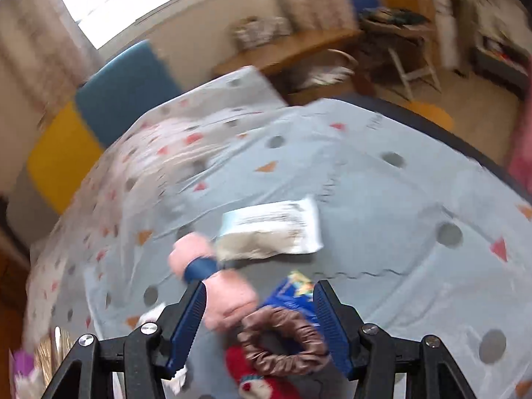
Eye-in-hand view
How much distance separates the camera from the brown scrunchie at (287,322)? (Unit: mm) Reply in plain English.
From where the picture was taken, the brown scrunchie at (287,322) is about 153mm away.
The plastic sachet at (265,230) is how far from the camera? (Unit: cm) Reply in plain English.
The plastic sachet at (265,230) is at a depth of 21.0cm.
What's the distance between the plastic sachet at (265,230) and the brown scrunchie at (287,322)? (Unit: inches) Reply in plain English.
Taking depth into account, the plastic sachet at (265,230) and the brown scrunchie at (287,322) are 3.5in apart.
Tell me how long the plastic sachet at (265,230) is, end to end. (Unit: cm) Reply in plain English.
The length of the plastic sachet at (265,230) is about 9.9cm.
